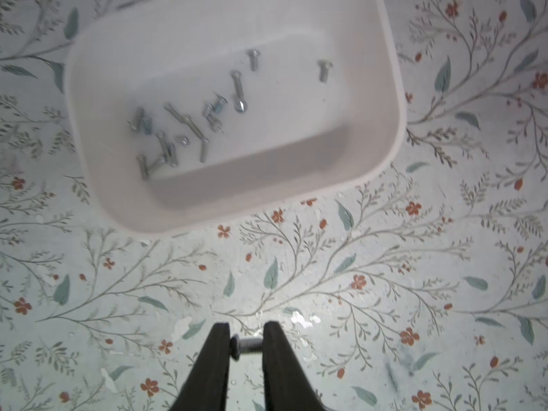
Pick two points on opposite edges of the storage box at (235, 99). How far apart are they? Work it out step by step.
Real size ≈ 24.8 cm
Edge pixels: (72, 137), (398, 63)
Size in the image = √((398 - 72)² + (137 - 63)²) = 334 px
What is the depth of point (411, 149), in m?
0.225
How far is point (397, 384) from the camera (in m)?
0.236
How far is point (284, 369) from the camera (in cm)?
6.7
